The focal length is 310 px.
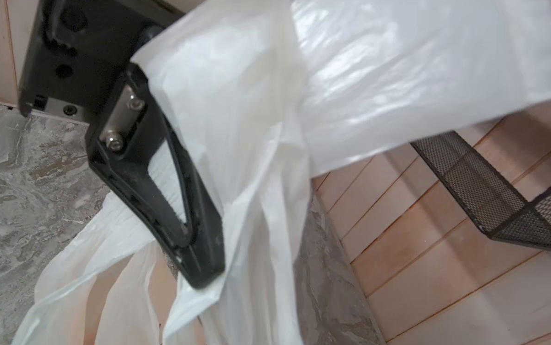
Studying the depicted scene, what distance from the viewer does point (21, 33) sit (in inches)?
18.98

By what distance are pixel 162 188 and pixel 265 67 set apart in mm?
58

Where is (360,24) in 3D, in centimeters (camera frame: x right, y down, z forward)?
(2.0, -3.4, 8.7)

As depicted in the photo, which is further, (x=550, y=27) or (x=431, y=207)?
(x=431, y=207)

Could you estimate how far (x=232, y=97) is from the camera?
0.278 feet

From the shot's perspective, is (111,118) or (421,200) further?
(421,200)

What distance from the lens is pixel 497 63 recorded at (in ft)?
0.260

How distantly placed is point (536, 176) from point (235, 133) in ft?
1.477

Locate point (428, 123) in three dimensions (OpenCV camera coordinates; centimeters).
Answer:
(3.5, -1.1, 8.4)

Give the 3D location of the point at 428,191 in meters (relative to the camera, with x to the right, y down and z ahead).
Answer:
(0.222, 0.030, 0.530)

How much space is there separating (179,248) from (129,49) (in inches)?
2.63

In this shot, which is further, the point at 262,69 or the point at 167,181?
the point at 167,181

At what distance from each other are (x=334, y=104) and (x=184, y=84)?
0.041 metres

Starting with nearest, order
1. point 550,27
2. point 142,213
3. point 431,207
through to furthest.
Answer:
1. point 550,27
2. point 142,213
3. point 431,207

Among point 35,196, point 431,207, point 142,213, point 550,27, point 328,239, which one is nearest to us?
point 550,27

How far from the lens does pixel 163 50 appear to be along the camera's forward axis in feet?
0.282

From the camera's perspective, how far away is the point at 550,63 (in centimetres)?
7.6

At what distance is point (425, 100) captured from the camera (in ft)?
0.276

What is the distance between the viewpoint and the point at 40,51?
0.095 meters

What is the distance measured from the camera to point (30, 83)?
101mm

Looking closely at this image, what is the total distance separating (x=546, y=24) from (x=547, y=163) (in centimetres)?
42.1

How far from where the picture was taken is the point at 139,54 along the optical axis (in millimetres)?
92
